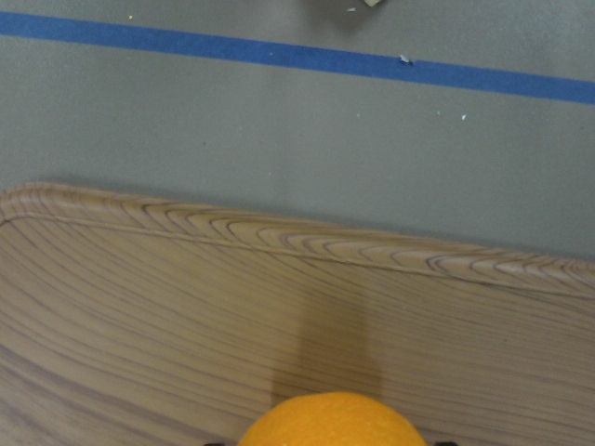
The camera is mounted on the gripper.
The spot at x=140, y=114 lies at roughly 18.4cm from the camera.
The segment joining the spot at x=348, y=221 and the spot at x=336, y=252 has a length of 2.1cm.
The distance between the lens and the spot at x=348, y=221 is 18.6cm.
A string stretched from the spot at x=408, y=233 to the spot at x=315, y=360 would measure 6.7cm.
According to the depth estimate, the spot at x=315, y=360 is 17.0cm from the camera.
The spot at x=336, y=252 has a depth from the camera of 17.1cm.
